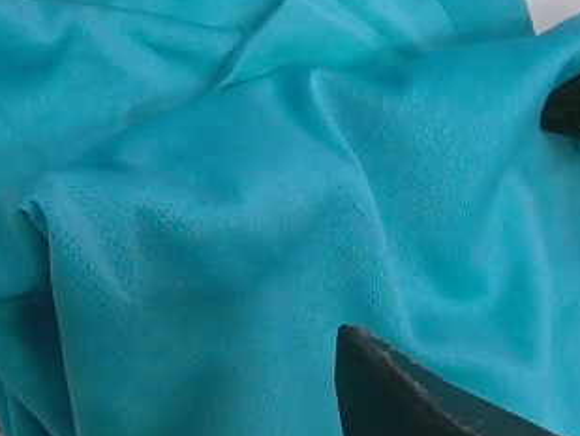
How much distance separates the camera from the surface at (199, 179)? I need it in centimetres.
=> 16.7 centimetres.
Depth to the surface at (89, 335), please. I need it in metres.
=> 0.140 metres.
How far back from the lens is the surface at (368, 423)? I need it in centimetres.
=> 12.6 centimetres.
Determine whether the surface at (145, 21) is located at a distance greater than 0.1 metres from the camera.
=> Yes.
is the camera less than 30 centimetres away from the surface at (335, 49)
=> Yes.
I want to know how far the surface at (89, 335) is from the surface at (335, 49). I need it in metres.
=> 0.132 metres.
